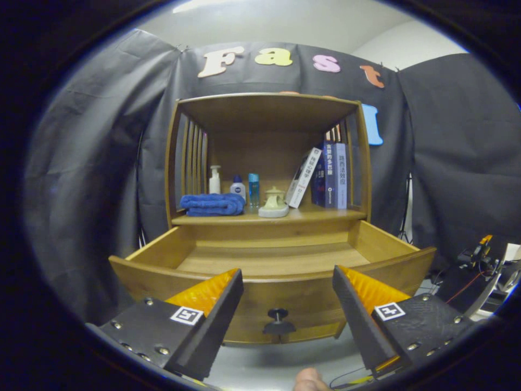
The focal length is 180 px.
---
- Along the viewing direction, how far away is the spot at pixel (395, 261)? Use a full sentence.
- Along the camera's viewing axis, the spot at pixel (395, 261) is 17.6 centimeters out.
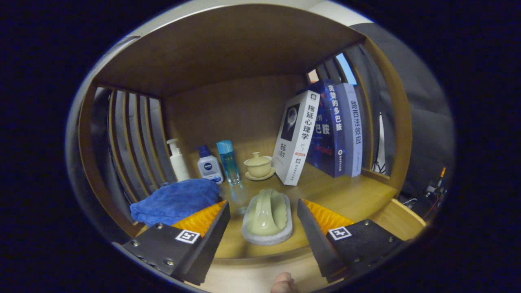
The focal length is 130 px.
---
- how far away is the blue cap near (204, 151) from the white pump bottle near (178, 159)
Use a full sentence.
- The distance from the white pump bottle near (178, 159) to the blue cap near (204, 151) is 8.8 centimeters.
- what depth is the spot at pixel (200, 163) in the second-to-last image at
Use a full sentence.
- Relative to the camera, the spot at pixel (200, 163) in the second-to-last image sits at a depth of 67.6 centimeters.
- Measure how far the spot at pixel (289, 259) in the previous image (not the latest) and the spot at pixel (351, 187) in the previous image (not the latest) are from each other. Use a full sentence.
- Measured in 3D, the distance from the spot at pixel (289, 259) in the previous image (not the latest) to the spot at pixel (351, 187) in the previous image (not the latest) is 33.0 centimeters.
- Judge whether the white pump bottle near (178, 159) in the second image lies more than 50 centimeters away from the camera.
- nope
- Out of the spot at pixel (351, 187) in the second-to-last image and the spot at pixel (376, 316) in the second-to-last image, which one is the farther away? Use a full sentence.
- Between the spot at pixel (351, 187) in the second-to-last image and the spot at pixel (376, 316) in the second-to-last image, the one lying at greater depth is the spot at pixel (351, 187) in the second-to-last image.
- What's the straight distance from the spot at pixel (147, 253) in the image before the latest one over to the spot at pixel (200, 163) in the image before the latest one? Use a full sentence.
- The straight-line distance between the spot at pixel (147, 253) in the image before the latest one and the spot at pixel (200, 163) in the image before the latest one is 48.3 centimeters.
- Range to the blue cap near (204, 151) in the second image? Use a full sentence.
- The distance from the camera to the blue cap near (204, 151) in the second image is 35.6 centimeters.
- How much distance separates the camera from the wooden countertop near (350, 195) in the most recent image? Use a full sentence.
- Along the camera's viewing axis, the wooden countertop near (350, 195) in the most recent image is 21.1 centimeters out.
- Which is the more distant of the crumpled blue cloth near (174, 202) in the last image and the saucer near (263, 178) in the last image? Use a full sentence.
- Between the crumpled blue cloth near (174, 202) in the last image and the saucer near (263, 178) in the last image, the greater distance from the camera belongs to the saucer.
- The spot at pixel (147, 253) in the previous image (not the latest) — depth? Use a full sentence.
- The distance from the camera to the spot at pixel (147, 253) in the previous image (not the latest) comes out to 27.5 centimeters.
